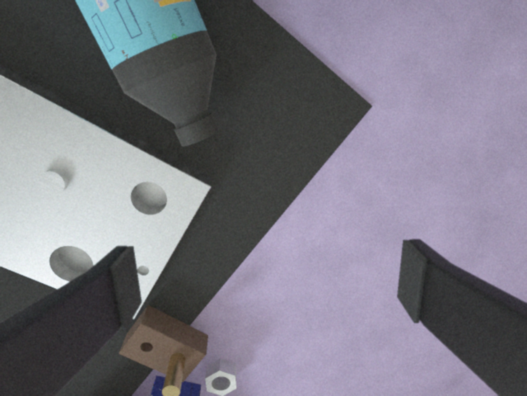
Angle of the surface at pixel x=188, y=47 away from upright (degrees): 51
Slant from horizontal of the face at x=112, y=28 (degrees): 25
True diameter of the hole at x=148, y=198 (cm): 2.9
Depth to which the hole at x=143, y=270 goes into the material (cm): 0.4
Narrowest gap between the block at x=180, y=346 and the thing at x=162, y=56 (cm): 17.8
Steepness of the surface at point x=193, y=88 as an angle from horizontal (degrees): 45
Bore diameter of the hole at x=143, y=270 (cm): 1.0
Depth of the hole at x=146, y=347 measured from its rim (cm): 0.9
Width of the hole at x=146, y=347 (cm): 1.2
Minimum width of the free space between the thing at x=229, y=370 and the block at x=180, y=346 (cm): 2.3
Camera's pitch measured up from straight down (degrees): 22
